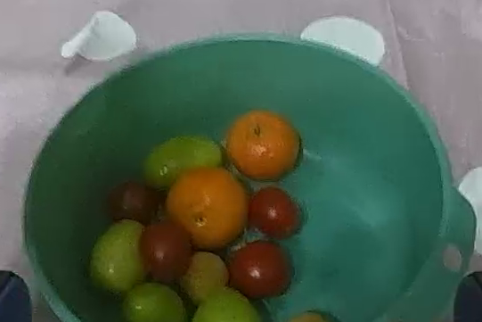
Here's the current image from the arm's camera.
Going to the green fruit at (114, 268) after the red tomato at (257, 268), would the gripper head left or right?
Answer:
left
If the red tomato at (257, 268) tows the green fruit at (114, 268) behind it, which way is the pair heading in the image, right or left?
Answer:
right
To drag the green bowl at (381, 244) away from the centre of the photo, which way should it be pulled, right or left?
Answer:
right
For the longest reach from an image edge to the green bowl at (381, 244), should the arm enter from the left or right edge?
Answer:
left
